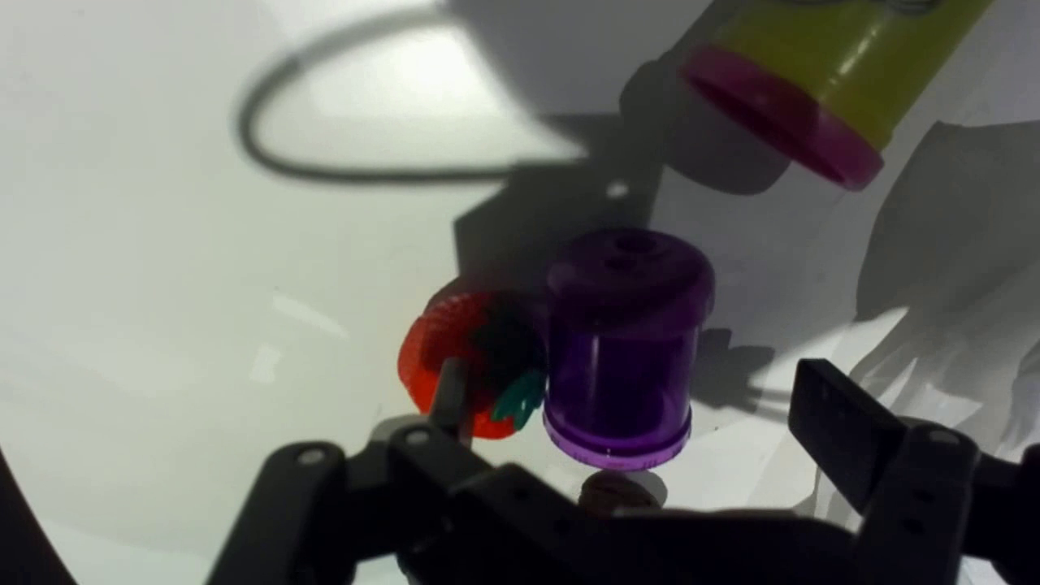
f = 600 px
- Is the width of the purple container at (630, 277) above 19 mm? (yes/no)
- Yes.
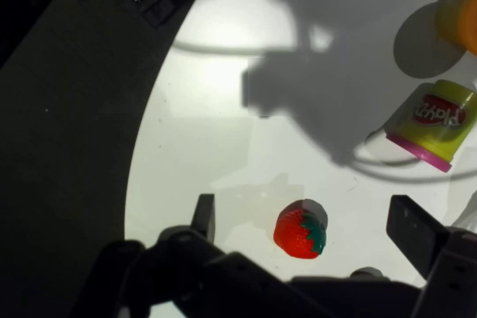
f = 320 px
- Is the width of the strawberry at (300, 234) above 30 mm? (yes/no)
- Yes.
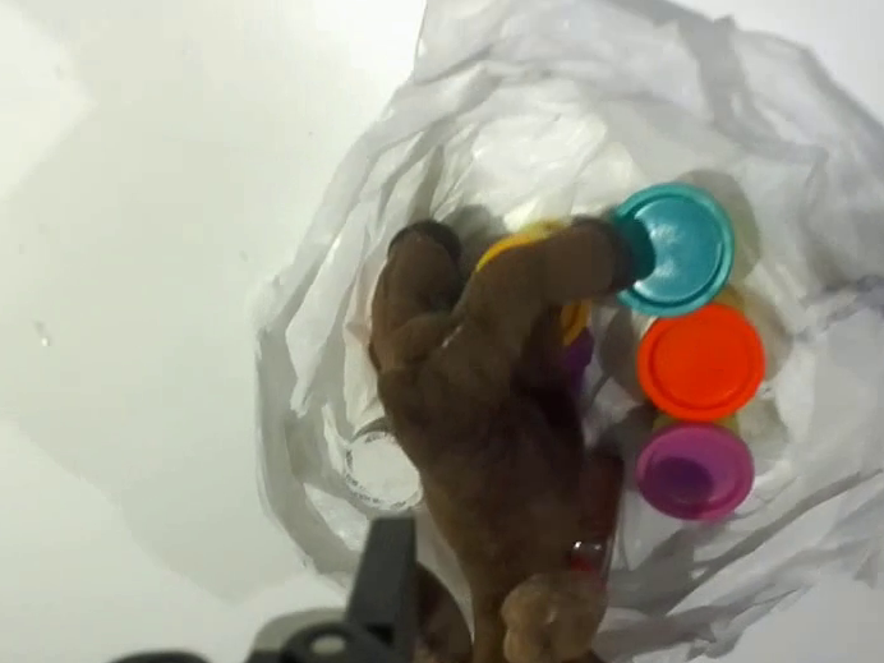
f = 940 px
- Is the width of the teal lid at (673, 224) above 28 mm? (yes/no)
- Yes.
